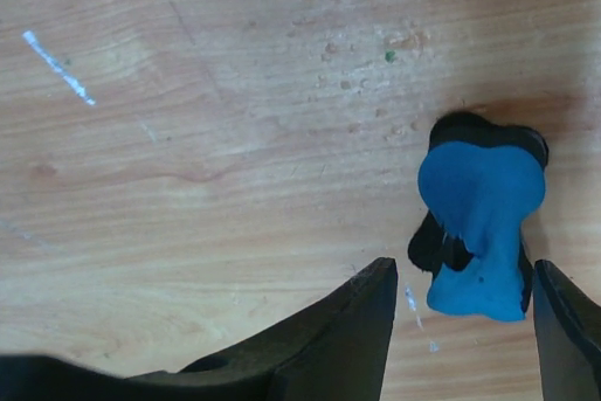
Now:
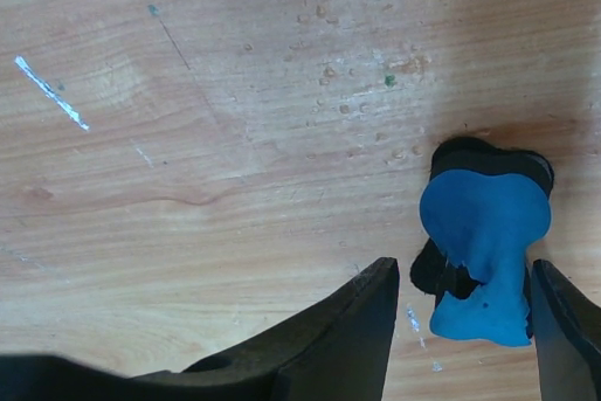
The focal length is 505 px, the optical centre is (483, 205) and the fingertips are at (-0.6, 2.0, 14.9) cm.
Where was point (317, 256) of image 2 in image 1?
[317, 233]
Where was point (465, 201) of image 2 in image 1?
[463, 173]
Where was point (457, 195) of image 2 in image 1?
[455, 167]
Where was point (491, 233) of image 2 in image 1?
[487, 205]
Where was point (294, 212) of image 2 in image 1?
[294, 188]
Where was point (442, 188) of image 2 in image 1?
[440, 160]
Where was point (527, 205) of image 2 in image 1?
[523, 177]
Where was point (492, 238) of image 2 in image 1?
[488, 210]
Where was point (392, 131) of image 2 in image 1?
[391, 107]
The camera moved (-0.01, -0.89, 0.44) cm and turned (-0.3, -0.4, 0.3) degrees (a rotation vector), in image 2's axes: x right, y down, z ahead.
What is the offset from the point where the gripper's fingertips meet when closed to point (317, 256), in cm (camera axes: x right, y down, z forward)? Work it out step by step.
Same point in image 1: (317, 233)
Lens distortion: small
Corrected for the turn = (317, 233) rotated by (0.3, 0.4, -0.3) degrees = (321, 231)
Disparity in y = 231 - 256 = -25 px
Pixels from centre = 231 - 205 = 26 px
Depth = (focal length × move down - pixels from centre × move ahead) / disparity = (505 × (-0.89) - 26 × 0.44) / (-25) = (-449.45 - 11.44) / (-25) = -460.89 / (-25) = 18.4 cm
Right of the camera = (x - centre x) × depth / focal length = (317 - 483) × 18.4 / 505 = -6.0 cm
Down from the camera = (y - centre y) × depth / focal length = (256 - 205) × 18.4 / 505 = 1.9 cm
Offset = (right, down, depth) - fingertips = (-6.0, 1.9, 18.4) - (-0.6, 2.0, 14.9) = (-5.4, -0.1, 3.5) cm
Between the fingers? no
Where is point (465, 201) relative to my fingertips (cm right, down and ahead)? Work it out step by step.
Same point in image 1: (463, 173)
Lens distortion: small
Corrected for the turn = (463, 173) rotated by (0.3, 0.4, -0.3) degrees = (466, 170)
Disparity in y = 170 - 201 = -31 px
Pixels from centre = 170 - 205 = -35 px
Depth = (focal length × move down - pixels from centre × move ahead) / disparity = (505 × (-0.89) - (-35) × 0.44) / (-31) = (-449.45 - (-15.4)) / (-31) = -434.05 / (-31) = 14.0 cm
Right of the camera = (x - centre x) × depth / focal length = (465 - 483) × 14.0 / 505 = -0.5 cm
Down from the camera = (y - centre y) × depth / focal length = (201 - 205) × 14.0 / 505 = -0.1 cm
Offset = (right, down, depth) - fingertips = (-0.5, -0.1, 14.0) - (-0.6, 2.0, 14.9) = (0.1, -2.1, -0.9) cm
Between the fingers? no
